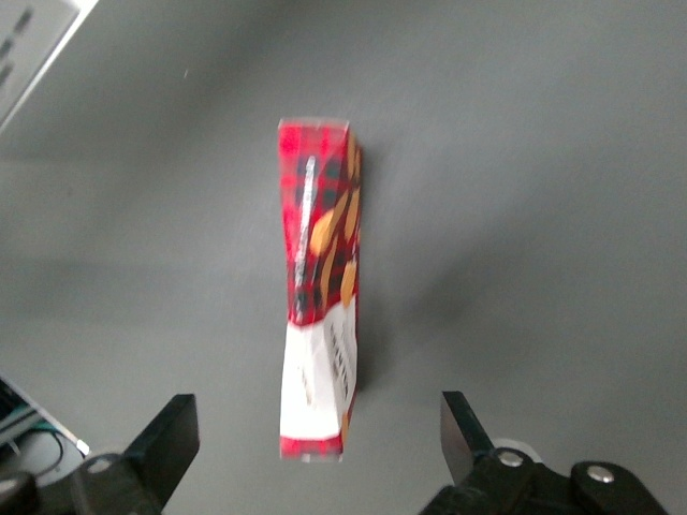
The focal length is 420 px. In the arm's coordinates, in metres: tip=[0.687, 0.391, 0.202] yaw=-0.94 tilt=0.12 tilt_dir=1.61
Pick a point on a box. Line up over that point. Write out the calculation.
Box: pixel (321, 290)
Spot straight below the gripper: (350, 308)
Gap right in the image: about -0.014 m
Gap up in the image: about 0.025 m
Image right, in the arm's axes = (cos(yaw), sin(yaw)) = (cos(-0.94), sin(-0.94)) = (0.590, -0.808)
Image up, in the arm's axes = (-sin(yaw), cos(yaw)) = (0.808, 0.590)
Move = gap right * image right + gap up * image up = -0.014 * (0.590, -0.808) + 0.025 * (0.808, 0.590) = (0.012, 0.026) m
New position = tip + move = (0.687, 0.391) + (0.012, 0.026) = (0.699, 0.417) m
Distance to move = sqrt(0.012^2 + 0.026^2) = 0.029 m
Lined up to begin with (within 0.02 m)? 0.029 >= 0.02, so no
